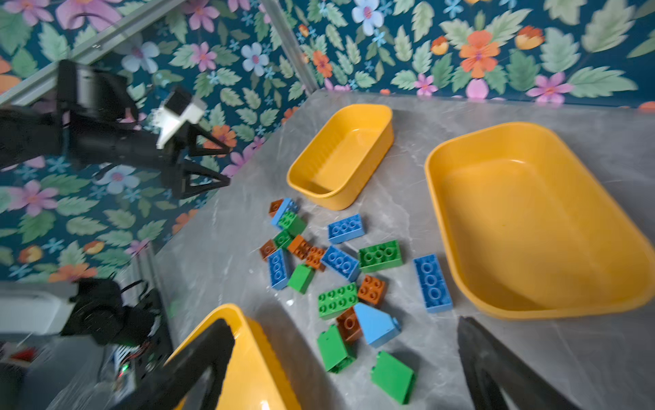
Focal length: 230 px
which farther the green brick located at (392, 376) vs pixel (107, 360): Pixel (107, 360).
pixel (277, 142) distance from viewpoint: 73.8 cm.
pixel (577, 161) z distance from camera: 26.9 cm.
shallower of pixel (500, 338) and pixel (613, 98): Pixel (500, 338).
